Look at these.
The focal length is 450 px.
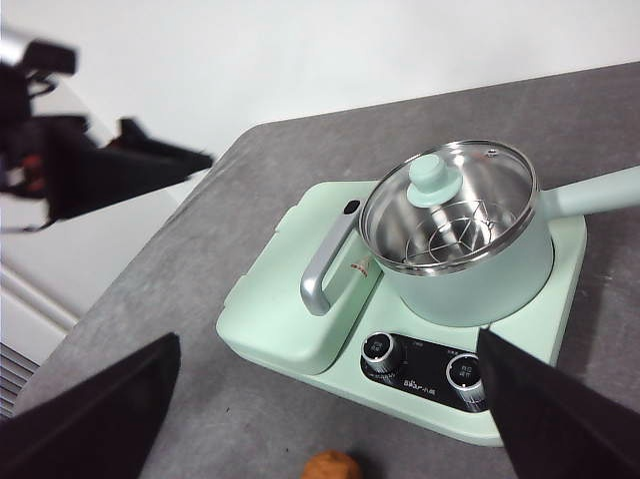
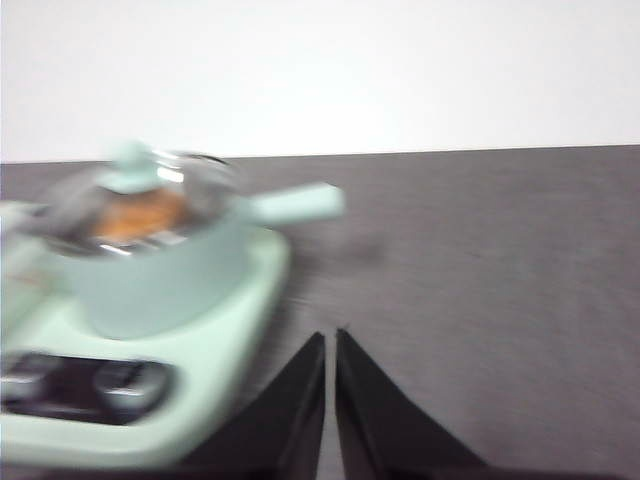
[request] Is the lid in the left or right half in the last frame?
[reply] left
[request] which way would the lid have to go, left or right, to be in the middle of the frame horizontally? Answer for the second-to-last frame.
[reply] left
